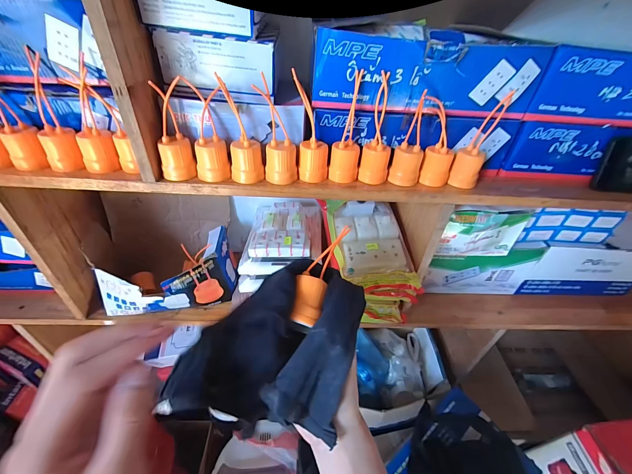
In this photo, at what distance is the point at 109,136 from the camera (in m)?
0.358

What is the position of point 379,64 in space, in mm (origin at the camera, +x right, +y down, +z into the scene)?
(75, -202, 330)

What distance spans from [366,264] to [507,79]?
1.009ft

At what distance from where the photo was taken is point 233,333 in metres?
0.242

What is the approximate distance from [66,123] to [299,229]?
0.350 metres

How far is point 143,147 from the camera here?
1.102 ft

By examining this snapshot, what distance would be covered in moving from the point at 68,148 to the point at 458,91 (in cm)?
50.0

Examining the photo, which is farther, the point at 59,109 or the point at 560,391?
the point at 560,391

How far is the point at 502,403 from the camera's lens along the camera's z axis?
0.734m

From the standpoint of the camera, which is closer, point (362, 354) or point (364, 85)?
point (364, 85)

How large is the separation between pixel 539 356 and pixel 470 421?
0.482 metres

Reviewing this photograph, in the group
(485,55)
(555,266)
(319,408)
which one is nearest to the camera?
(319,408)

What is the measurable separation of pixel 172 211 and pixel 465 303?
2.197 feet

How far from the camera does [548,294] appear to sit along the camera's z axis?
629 mm

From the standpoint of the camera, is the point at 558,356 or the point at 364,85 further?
the point at 558,356

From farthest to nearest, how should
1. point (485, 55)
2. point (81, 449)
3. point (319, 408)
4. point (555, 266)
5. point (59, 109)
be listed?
1. point (555, 266)
2. point (59, 109)
3. point (485, 55)
4. point (319, 408)
5. point (81, 449)

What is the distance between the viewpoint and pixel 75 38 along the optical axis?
0.314 meters

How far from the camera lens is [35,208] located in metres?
0.423

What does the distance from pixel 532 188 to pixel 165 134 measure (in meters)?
0.548

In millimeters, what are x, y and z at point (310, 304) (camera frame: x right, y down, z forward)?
(-5, 61, 254)

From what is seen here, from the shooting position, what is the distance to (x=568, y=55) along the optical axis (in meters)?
0.343

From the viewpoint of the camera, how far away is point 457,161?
1.302 ft

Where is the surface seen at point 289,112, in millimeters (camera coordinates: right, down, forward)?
(-34, -162, 368)
